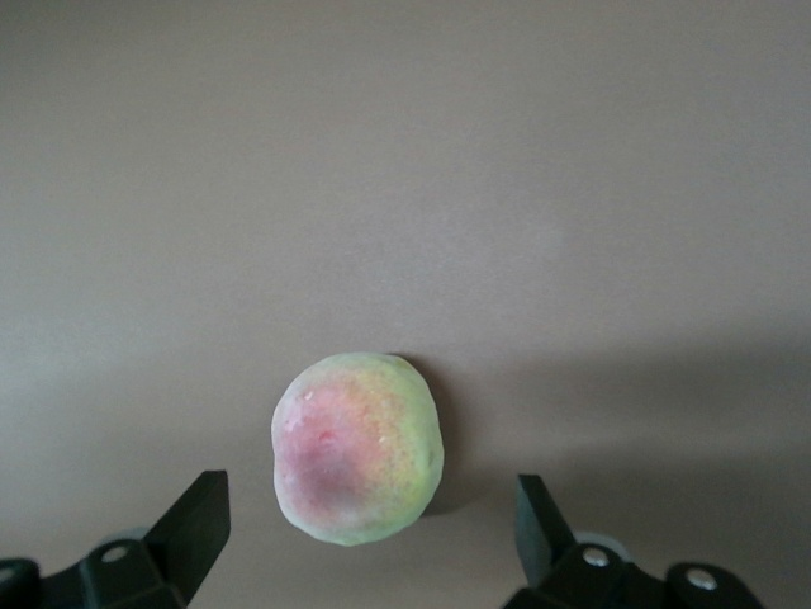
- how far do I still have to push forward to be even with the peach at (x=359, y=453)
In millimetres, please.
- Around 16 mm.
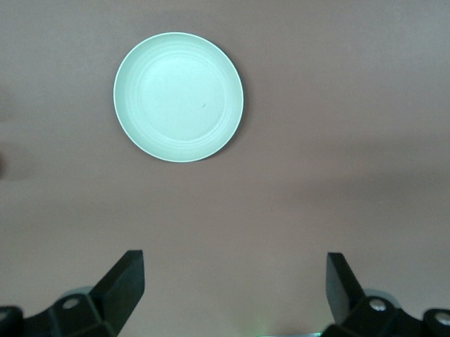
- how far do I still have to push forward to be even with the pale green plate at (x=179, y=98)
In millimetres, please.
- Around 417 mm.
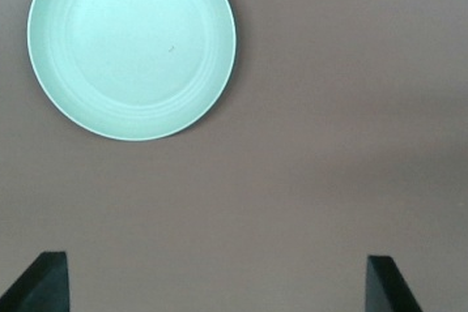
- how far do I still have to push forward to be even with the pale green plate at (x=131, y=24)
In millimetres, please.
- Around 421 mm.
